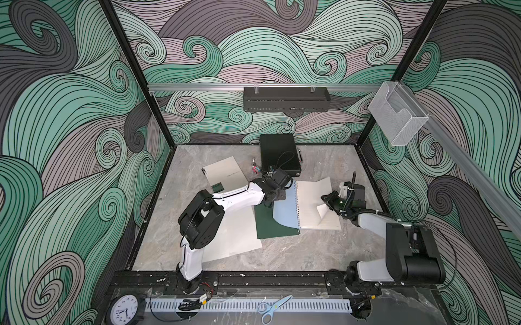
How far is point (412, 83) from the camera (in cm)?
86.1
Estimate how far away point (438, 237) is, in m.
0.739
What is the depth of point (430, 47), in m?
0.772
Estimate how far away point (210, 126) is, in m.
1.202
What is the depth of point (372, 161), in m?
1.146
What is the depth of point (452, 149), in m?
0.657
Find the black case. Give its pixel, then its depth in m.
(274, 147), 1.166 m
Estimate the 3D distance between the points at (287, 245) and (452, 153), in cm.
67.7
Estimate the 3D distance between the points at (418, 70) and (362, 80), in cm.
21.2
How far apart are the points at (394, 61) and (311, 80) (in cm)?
36.4
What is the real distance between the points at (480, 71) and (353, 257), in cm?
76.0
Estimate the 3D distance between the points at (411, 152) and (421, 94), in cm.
24.7
